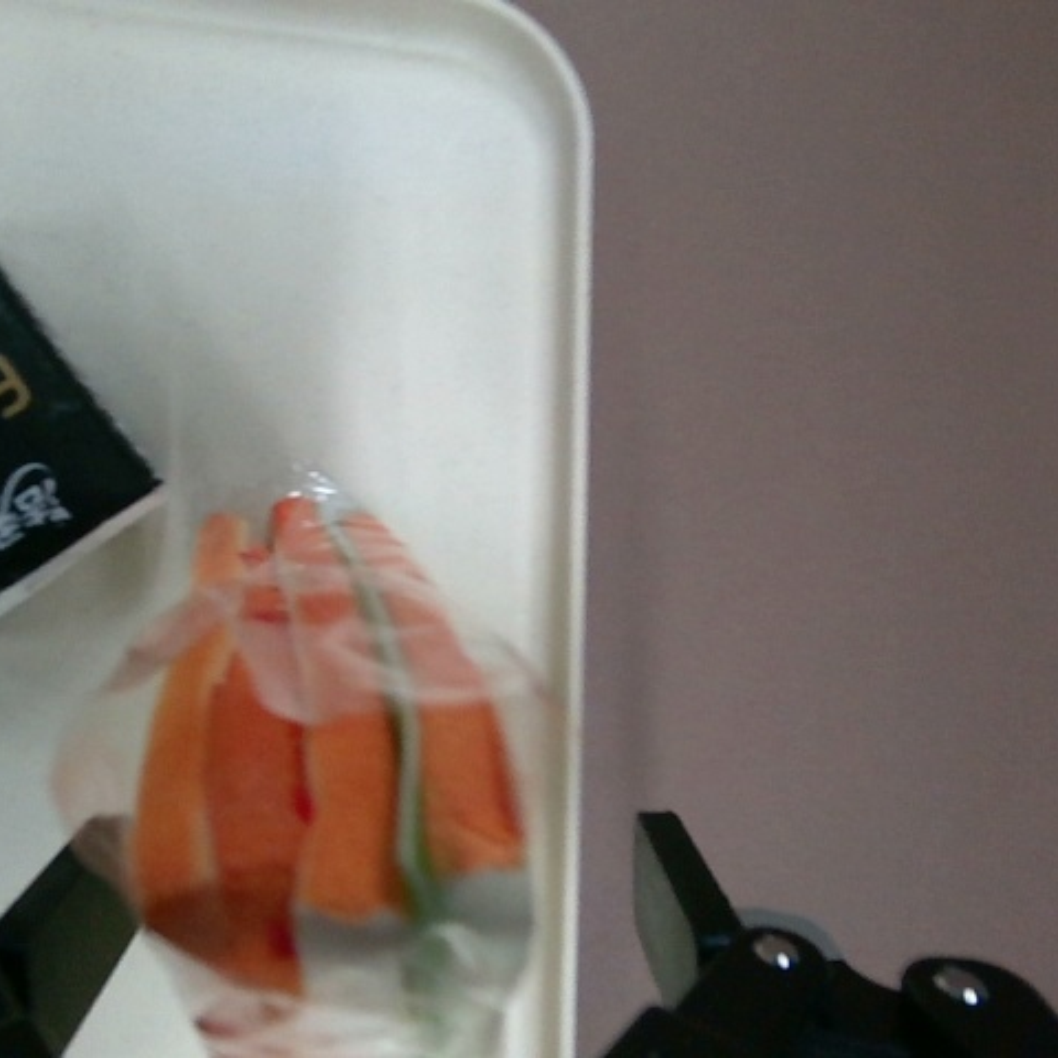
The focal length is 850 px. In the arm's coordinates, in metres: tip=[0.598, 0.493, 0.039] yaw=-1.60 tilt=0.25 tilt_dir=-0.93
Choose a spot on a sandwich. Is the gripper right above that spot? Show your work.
Sandwich: pixel (316, 750)
Where the gripper would land: (393, 821)
Offset right in the picture ≈ -0.016 m
Offset up in the picture ≈ 0.025 m
Picture right, in the arm's axes = (cos(yaw), sin(yaw)) = (cos(-1.60), sin(-1.60)) = (-0.029, -1.000)
Picture up, in the arm's axes = (-sin(yaw), cos(yaw)) = (1.000, -0.029)
Move = offset right × picture right + offset up × picture up = -0.016 × (-0.029, -1.000) + 0.025 × (1.000, -0.029) = (0.025, 0.015) m
New position = tip + move = (0.598, 0.493) + (0.025, 0.015) = (0.623, 0.508) m
Length of the move = √(0.025² + 0.015²) = 0.029 m
Lined up (within 0.02 m)? 0.029 ≥ 0.02, so no
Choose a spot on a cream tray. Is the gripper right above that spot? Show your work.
Cream tray: pixel (283, 219)
Where the gripper would land: (393, 821)
Offset right in the picture ≈ -0.019 m
Offset up in the picture ≈ 0.130 m
Picture right, in the arm's axes = (cos(yaw), sin(yaw)) = (cos(-1.60), sin(-1.60)) = (-0.029, -1.000)
Picture up, in the arm's axes = (-sin(yaw), cos(yaw)) = (1.000, -0.029)
Move = offset right × picture right + offset up × picture up = -0.019 × (-0.029, -1.000) + 0.130 × (1.000, -0.029) = (0.131, 0.015) m
New position = tip + move = (0.598, 0.493) + (0.131, 0.015) = (0.729, 0.508) m
Length of the move = √(0.131² + 0.015²) = 0.132 m
Lined up (within 0.02 m)? 0.132 ≥ 0.02, so no
